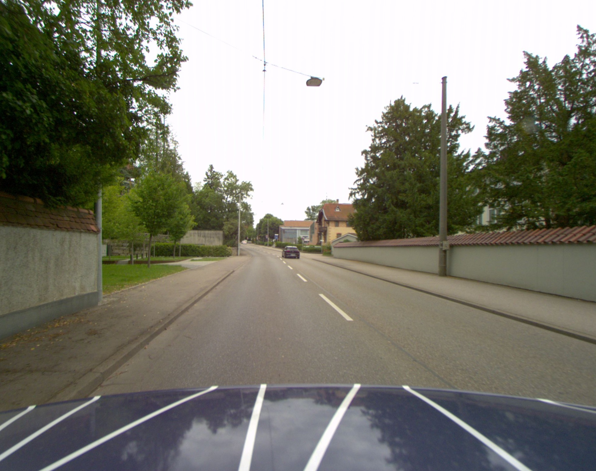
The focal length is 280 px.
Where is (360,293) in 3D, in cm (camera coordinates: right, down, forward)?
(209, 201, 991)

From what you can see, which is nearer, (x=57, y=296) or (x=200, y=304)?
(x=57, y=296)

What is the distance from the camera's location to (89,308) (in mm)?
5496

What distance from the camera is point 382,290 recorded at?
36.2 feet

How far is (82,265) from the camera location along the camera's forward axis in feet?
17.4

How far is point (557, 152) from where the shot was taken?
11.2 m

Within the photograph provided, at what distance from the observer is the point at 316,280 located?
43.0ft

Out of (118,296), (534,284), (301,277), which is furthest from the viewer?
(301,277)

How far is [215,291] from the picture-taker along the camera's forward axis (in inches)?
385

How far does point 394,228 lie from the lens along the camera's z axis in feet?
85.2

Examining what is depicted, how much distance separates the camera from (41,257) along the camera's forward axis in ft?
14.0

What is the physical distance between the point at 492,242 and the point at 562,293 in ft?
10.2

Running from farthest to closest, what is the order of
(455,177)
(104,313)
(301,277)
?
(455,177) > (301,277) > (104,313)

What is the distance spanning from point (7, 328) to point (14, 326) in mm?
120

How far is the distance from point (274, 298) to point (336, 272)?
983cm

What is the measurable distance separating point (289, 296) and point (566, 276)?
7745mm

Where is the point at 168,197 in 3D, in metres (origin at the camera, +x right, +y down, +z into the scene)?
(-7.77, -2.29, 15.76)

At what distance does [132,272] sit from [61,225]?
989 centimetres

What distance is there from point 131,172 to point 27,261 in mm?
2198

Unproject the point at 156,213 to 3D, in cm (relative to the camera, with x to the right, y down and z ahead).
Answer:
(-818, -126, 1509)

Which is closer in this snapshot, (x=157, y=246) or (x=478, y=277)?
(x=478, y=277)

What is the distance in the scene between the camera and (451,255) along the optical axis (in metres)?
13.6

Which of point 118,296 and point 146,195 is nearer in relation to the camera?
point 118,296
